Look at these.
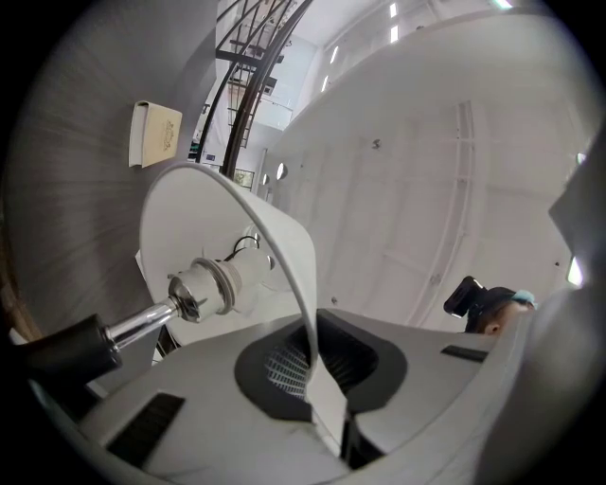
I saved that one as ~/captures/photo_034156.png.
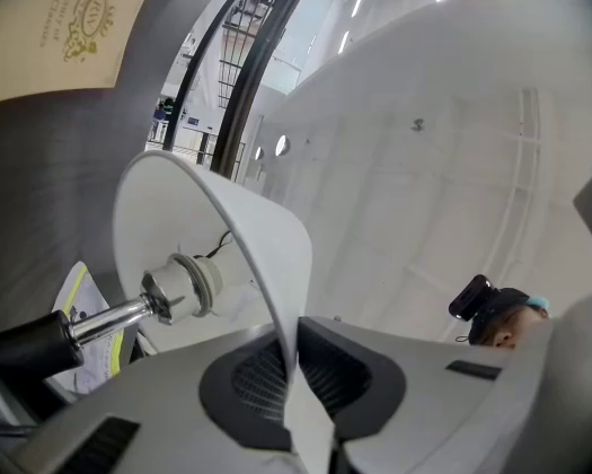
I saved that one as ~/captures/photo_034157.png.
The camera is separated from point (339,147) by three hundred two centimetres.
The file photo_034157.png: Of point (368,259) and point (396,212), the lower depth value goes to point (396,212).
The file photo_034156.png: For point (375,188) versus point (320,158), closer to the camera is point (375,188).
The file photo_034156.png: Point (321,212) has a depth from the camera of three hundred sixty-six centimetres.
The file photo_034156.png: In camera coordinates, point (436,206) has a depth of one hundred fifty-nine centimetres.
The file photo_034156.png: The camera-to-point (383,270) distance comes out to two hundred thirty-two centimetres.
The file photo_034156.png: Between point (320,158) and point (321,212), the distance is one hundred forty-one centimetres.
